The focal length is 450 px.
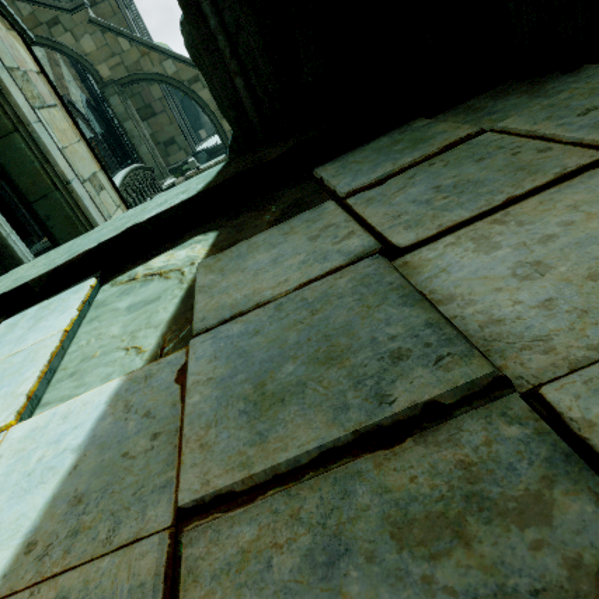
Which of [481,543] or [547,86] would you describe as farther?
[547,86]

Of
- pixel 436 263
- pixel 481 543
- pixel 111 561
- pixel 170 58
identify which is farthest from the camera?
pixel 170 58

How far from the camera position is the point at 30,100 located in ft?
24.6

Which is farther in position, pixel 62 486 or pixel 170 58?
pixel 170 58

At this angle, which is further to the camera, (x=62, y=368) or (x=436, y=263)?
(x=62, y=368)

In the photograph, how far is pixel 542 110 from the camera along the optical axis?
223 centimetres

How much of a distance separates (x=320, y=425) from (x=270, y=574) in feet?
1.06

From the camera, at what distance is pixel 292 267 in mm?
1798

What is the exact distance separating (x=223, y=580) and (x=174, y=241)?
2.78m

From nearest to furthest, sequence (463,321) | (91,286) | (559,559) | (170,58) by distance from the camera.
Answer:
(559,559)
(463,321)
(91,286)
(170,58)

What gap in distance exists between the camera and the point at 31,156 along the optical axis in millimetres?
6919

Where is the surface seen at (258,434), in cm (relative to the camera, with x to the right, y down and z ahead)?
(-10, 33, 108)

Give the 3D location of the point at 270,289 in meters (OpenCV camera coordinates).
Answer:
(-0.12, -0.03, 1.71)

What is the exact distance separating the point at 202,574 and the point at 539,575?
1.98 ft

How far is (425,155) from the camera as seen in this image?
93.0 inches

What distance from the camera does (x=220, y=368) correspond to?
1399mm

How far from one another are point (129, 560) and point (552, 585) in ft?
2.58

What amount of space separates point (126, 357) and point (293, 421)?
119 cm

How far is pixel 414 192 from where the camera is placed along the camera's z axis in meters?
2.06

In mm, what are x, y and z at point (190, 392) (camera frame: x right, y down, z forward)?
(-339, 288, 1353)

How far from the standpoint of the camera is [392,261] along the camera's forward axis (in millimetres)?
1648

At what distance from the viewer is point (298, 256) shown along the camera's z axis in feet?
6.14

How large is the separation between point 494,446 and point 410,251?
911 mm
